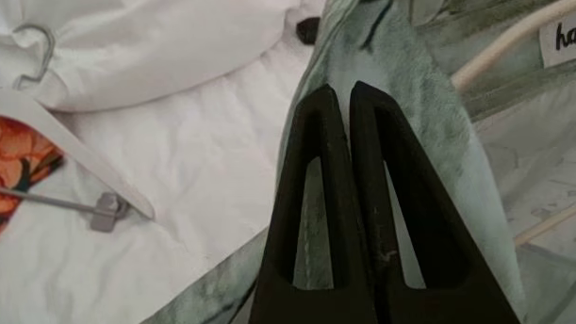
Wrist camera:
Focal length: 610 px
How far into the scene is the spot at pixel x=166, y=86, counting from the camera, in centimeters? 92.2
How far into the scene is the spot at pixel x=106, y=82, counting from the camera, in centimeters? 85.6
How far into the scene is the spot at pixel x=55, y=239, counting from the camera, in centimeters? 77.1
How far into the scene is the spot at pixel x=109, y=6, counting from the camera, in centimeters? 83.3
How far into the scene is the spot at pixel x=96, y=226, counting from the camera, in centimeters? 78.9
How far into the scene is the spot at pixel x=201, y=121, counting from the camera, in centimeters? 92.3
